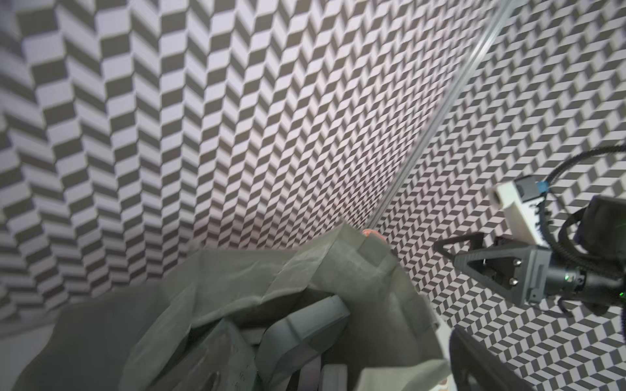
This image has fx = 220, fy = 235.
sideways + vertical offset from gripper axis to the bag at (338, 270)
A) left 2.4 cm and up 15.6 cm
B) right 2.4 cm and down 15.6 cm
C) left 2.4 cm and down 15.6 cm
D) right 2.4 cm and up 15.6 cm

B

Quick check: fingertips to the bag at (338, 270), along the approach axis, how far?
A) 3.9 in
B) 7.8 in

B

